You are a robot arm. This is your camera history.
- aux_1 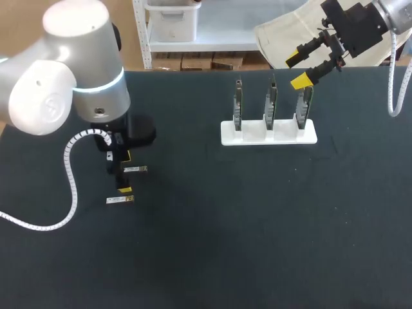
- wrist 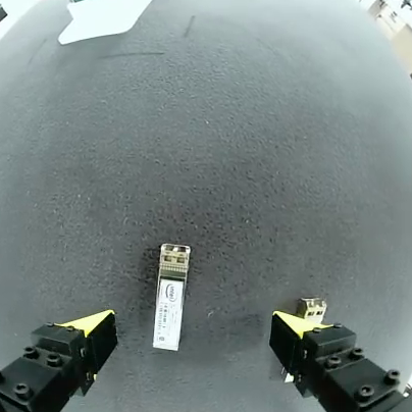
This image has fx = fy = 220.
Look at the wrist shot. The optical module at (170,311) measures 1.3 cm across.
